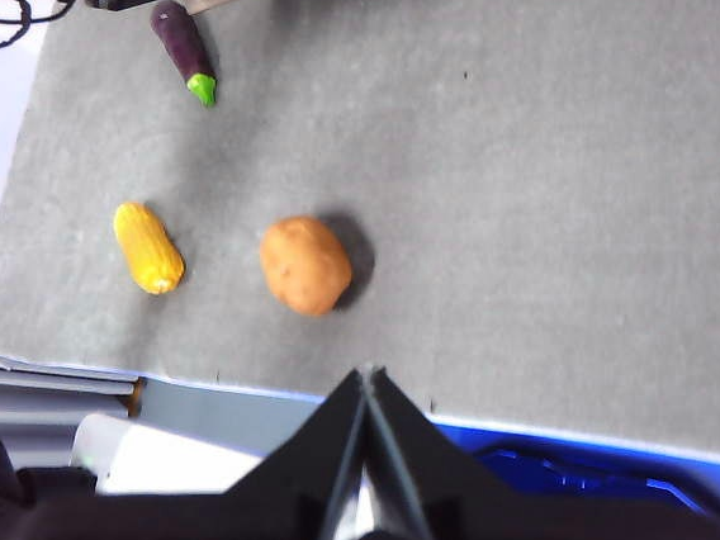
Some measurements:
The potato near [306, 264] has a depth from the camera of 41.8 cm.
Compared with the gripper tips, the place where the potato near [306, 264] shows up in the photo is higher.
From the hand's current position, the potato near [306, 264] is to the left.
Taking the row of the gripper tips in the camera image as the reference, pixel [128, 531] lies below it.
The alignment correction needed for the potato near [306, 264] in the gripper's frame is 4.8 cm to the left and 7.4 cm down.
